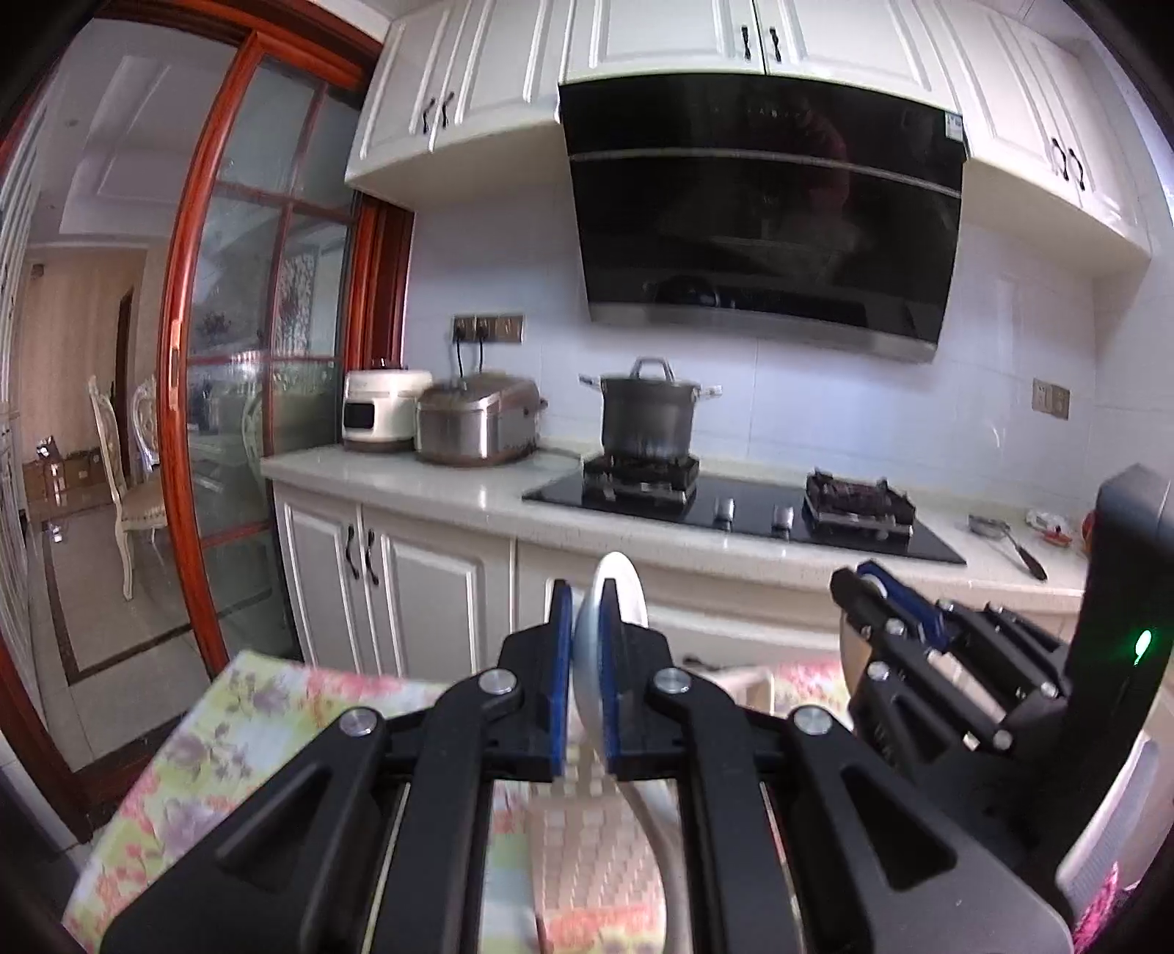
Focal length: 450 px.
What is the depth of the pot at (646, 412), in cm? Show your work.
Actual size ~ 25.7 cm
Opposite edges: (602, 425), (720, 390)
Apparent size = sqrt((720 - 602)**2 + (425 - 390)**2) = 123 px
Depth = focal length * actual size / apparent size = 450 * 25.7 / 123 = 94.0 cm
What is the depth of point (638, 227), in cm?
92.7
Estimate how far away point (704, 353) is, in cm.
113.7
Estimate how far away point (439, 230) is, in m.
1.337
